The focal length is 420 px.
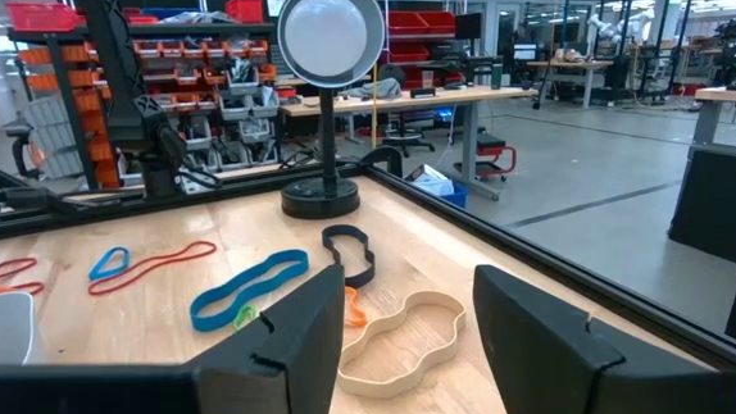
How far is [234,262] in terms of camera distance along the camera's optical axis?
0.505 metres

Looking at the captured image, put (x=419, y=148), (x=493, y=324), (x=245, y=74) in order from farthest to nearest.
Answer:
1. (x=419, y=148)
2. (x=245, y=74)
3. (x=493, y=324)

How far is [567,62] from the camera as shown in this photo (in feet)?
16.421

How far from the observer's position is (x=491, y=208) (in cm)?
270.2

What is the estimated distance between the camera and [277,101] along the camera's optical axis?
2272 millimetres

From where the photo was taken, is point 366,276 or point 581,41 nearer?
point 366,276

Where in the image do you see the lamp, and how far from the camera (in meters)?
(327, 54), 0.490 meters

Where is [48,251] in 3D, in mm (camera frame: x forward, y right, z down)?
(552, -428, 60)

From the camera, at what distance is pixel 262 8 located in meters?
2.036

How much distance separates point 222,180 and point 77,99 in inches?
76.61

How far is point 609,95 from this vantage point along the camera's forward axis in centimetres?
520.8

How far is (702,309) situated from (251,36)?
2321mm

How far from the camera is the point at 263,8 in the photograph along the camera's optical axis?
6.706 ft

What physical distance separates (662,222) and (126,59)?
2757 mm

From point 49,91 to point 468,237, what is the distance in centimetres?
264.2

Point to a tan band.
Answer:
[404,342]

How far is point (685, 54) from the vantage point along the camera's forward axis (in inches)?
192.51

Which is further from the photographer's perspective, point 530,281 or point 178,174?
point 178,174

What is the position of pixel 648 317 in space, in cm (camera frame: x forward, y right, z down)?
(35.9, 24.3, 9.6)
